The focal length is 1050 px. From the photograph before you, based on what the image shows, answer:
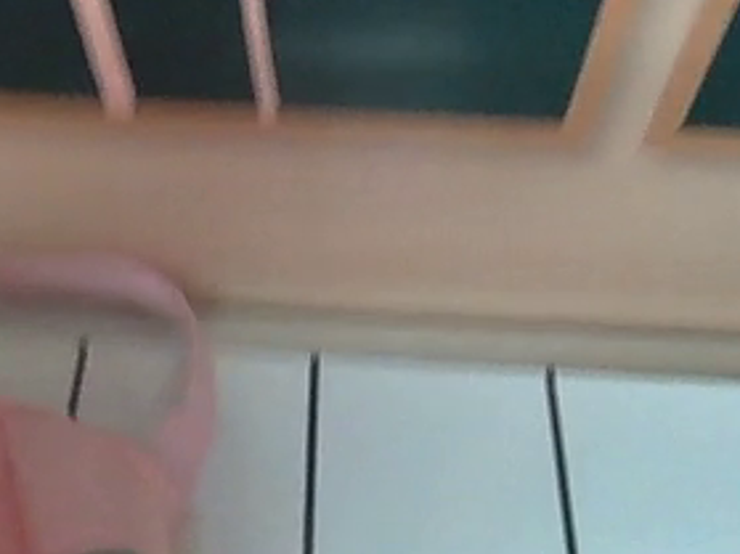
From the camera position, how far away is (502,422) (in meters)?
0.450

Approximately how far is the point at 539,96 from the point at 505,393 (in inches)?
5.40

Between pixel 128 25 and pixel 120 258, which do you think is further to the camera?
pixel 120 258

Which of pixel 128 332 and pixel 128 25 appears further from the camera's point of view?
pixel 128 332

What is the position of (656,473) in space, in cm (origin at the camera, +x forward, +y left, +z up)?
(44.4, -11.3, -7.7)

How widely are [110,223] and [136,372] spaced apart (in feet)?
0.214

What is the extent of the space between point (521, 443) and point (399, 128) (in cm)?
14.3

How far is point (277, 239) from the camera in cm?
43.8

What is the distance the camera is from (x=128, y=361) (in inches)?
17.66

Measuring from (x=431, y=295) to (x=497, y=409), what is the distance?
0.181ft

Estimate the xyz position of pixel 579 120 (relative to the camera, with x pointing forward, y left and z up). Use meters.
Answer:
(0.390, -0.076, 0.058)

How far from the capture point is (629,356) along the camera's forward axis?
475 mm

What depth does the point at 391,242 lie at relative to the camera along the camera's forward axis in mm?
441

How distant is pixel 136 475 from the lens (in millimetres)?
368

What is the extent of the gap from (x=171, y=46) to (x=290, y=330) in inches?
6.08

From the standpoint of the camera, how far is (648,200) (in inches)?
16.70

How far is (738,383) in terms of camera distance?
47.4 cm

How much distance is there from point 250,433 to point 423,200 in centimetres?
11.9

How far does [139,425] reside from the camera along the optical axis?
1.414ft

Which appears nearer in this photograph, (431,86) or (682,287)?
(431,86)

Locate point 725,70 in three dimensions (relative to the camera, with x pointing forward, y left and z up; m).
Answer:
(0.372, -0.122, 0.072)
